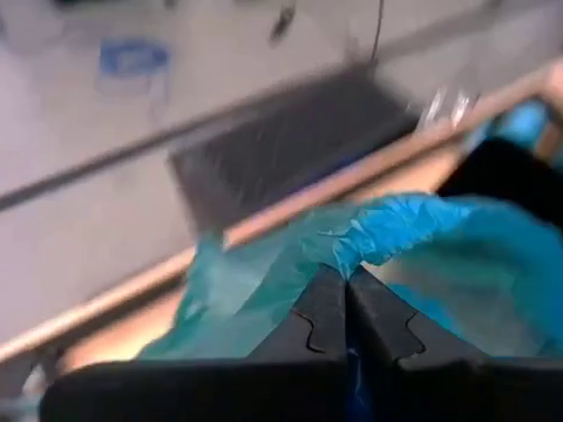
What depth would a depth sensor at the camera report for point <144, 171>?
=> I'd estimate 155 centimetres.
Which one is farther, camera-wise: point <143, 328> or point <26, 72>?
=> Point <26, 72> is further away.
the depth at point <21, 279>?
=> It's roughly 133 centimetres from the lens.
